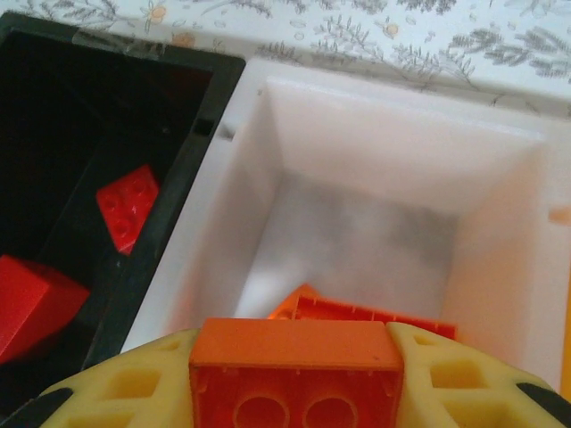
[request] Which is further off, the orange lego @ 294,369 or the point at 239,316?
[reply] I'd go with the point at 239,316.
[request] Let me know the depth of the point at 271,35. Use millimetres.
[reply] It's roughly 241 mm from the lens.
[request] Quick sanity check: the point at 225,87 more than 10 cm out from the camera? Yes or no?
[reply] Yes.
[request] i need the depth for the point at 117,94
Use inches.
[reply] It's 7.1 in away.
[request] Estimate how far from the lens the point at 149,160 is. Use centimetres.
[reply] 21.3 cm or so.
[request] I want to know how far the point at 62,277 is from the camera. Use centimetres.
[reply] It's roughly 18.5 cm from the lens.
